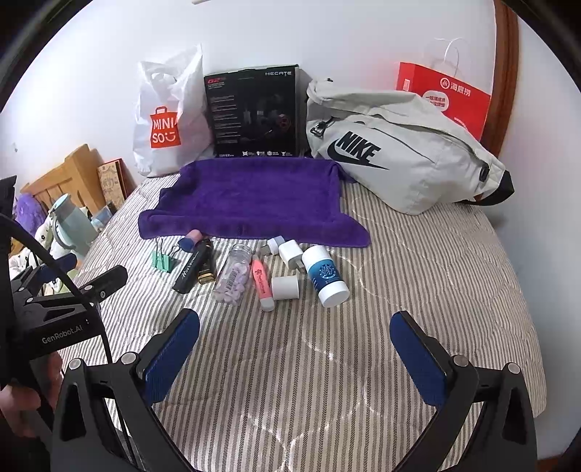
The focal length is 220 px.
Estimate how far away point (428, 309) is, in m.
0.253
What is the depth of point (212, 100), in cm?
41.1
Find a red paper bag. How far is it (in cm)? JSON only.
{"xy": [450, 94], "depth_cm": 31.6}
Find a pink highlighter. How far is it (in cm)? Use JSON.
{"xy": [267, 302], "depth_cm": 26.0}
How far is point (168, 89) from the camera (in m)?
0.365
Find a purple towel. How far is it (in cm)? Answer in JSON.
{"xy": [222, 197], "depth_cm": 41.5}
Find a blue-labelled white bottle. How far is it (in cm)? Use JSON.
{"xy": [329, 285], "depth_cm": 24.9}
